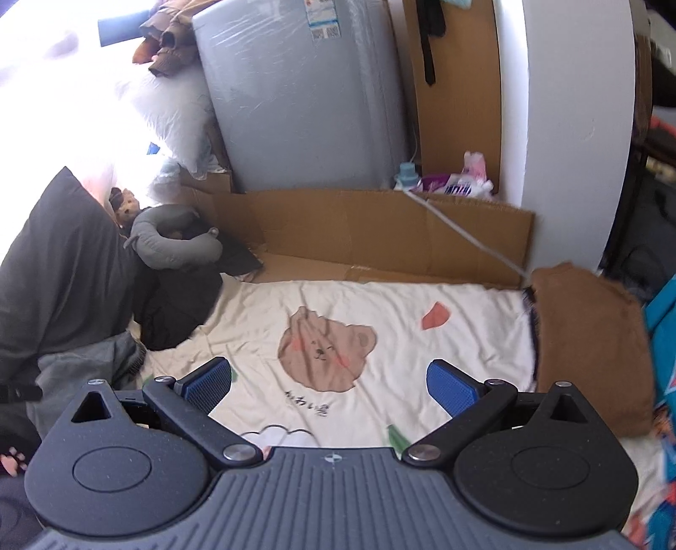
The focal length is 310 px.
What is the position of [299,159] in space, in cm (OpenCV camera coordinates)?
(-8.8, -31.4, 70.5)

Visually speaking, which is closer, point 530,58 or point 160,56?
point 530,58

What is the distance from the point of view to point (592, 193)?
1.467 ft

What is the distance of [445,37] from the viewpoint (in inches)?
20.04

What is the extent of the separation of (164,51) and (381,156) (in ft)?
2.152

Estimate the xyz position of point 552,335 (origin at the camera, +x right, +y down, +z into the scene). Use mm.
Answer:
(345, 70, 420)

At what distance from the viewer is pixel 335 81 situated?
0.543 m

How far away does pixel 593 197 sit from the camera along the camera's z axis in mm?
449

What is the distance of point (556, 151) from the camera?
0.434m

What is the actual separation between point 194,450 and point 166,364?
0.678 metres

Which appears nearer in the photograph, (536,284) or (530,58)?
(530,58)

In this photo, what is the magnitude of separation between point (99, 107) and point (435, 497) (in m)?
1.047

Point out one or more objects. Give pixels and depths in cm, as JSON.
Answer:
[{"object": "brown folded garment", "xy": [592, 346], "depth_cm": 39.8}]

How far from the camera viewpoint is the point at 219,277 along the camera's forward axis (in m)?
0.762

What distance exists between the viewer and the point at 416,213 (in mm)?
647

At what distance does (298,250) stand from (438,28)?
2.279 ft

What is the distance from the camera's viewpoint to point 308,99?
1.929 feet

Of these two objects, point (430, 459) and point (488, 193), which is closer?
point (430, 459)
